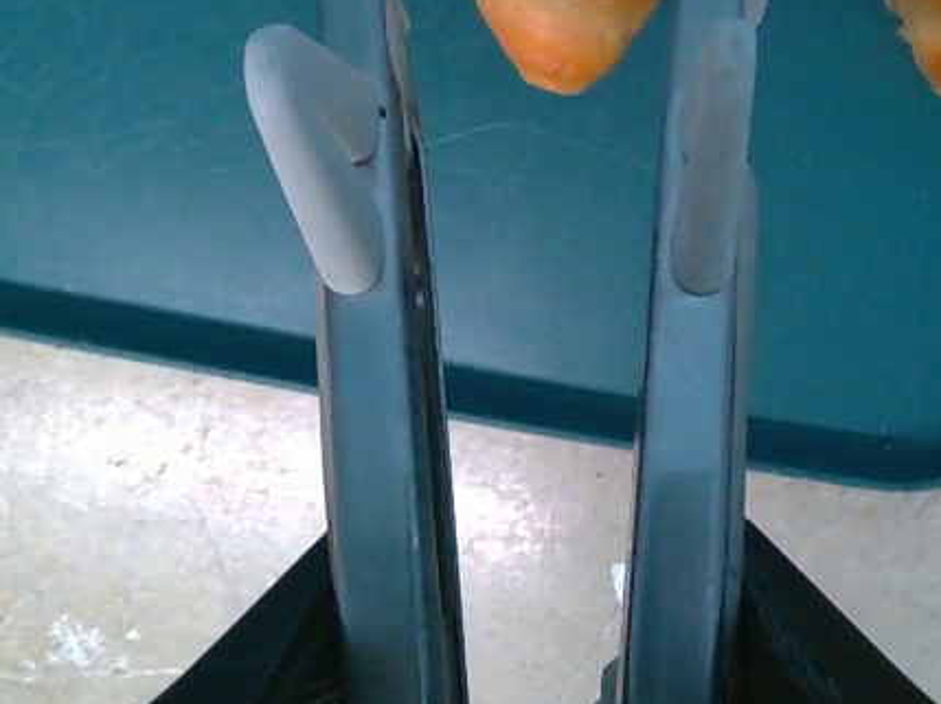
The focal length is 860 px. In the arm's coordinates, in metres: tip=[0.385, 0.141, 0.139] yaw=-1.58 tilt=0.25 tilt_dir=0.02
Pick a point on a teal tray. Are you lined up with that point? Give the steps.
Teal tray: at (88, 33)
Spot straight below the gripper: (546, 283)
Gap right in the picture: about -0.108 m
Gap up in the picture: about 0.062 m
Picture right, in the arm's axes = (cos(yaw), sin(yaw)) = (cos(-1.58), sin(-1.58)) = (-0.009, -1.000)
Picture up, in the arm's axes = (-sin(yaw), cos(yaw)) = (1.000, -0.009)
Move = gap right * picture right + gap up * picture up = -0.108 * (-0.009, -1.000) + 0.062 * (1.000, -0.009) = (0.063, 0.107) m
Target = tip + move = (0.385, 0.141) + (0.063, 0.107) = (0.448, 0.248) m
Distance to move = sqrt(0.063^2 + 0.107^2) = 0.124 m
Lined up (within 0.02 m)? 0.124 >= 0.02, so no
